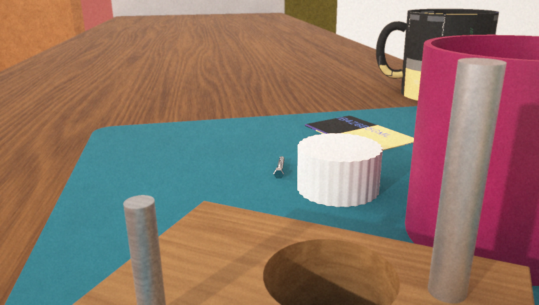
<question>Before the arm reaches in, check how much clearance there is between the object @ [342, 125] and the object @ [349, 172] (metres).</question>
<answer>roughly 0.043 m</answer>
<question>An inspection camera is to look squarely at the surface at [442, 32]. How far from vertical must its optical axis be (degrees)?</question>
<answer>roughly 90°</answer>
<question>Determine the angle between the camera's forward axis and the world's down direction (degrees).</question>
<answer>roughly 69°</answer>
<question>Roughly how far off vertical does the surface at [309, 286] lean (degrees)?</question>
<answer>roughly 0°</answer>
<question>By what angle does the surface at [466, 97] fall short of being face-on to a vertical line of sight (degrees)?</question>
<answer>roughly 90°</answer>
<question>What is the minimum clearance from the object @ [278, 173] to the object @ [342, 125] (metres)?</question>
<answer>roughly 0.063 m</answer>
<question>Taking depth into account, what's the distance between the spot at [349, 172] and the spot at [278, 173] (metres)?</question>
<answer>roughly 0.060 m</answer>
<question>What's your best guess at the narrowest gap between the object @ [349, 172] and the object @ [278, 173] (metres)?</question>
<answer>roughly 0.012 m</answer>
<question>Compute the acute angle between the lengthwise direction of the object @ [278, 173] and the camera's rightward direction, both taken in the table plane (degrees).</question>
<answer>roughly 84°</answer>
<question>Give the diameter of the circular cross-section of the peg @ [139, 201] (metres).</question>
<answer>roughly 0.007 m</answer>
